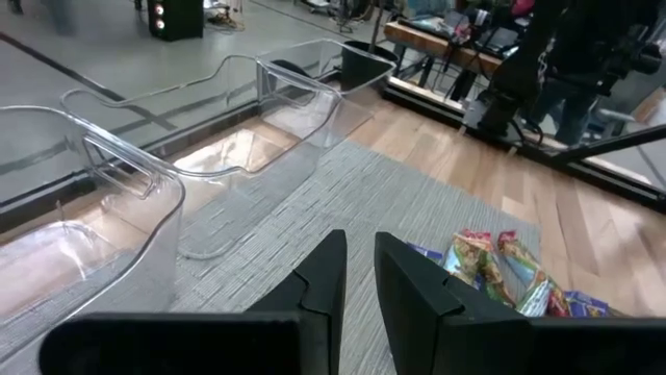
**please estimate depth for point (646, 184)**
The depth is 25.7 inches.

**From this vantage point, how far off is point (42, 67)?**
Maybe 88.9 inches.

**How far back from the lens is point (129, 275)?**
Roughly 8.2 inches.

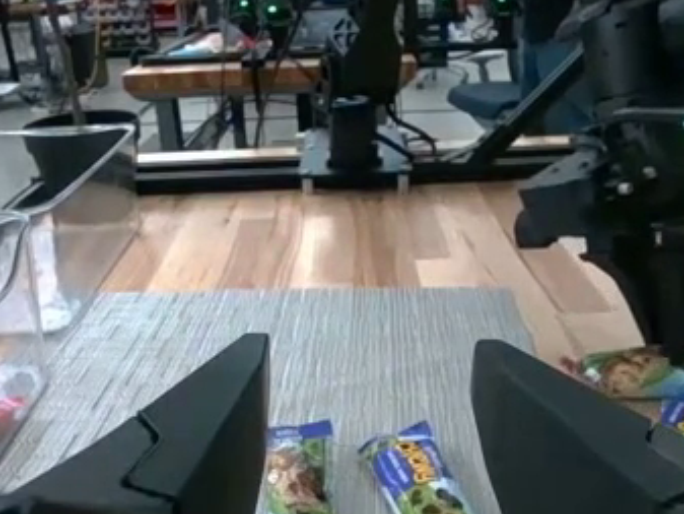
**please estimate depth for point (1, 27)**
The depth is 174.2 inches.

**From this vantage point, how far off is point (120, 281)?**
Maybe 21.9 inches.

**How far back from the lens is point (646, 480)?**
Roughly 2.5 inches.

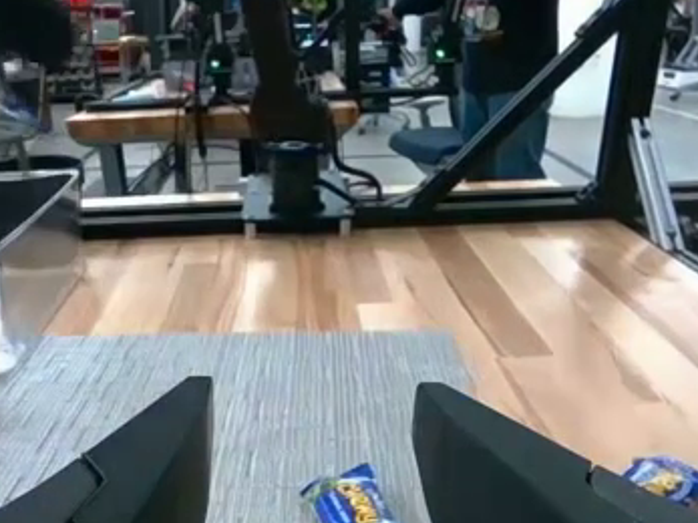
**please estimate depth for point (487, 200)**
The depth is 30.8 inches.

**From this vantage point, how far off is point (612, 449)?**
Maybe 15.2 inches.

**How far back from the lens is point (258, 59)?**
Roughly 25.7 inches.

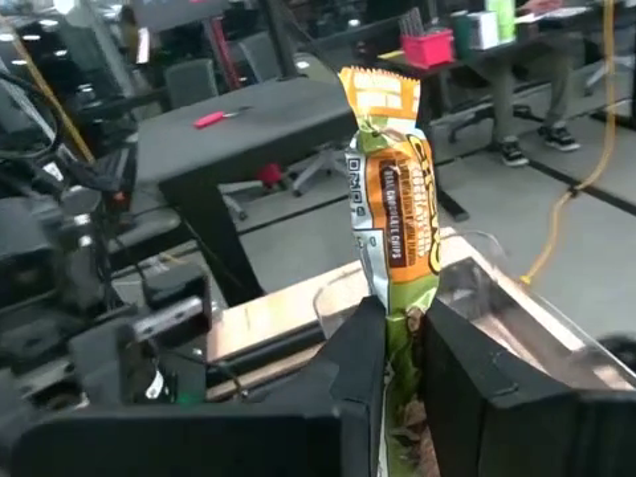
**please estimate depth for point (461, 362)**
The depth is 2.6 inches.

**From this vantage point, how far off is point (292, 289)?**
Maybe 22.5 inches.

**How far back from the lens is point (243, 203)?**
Roughly 121.3 inches.

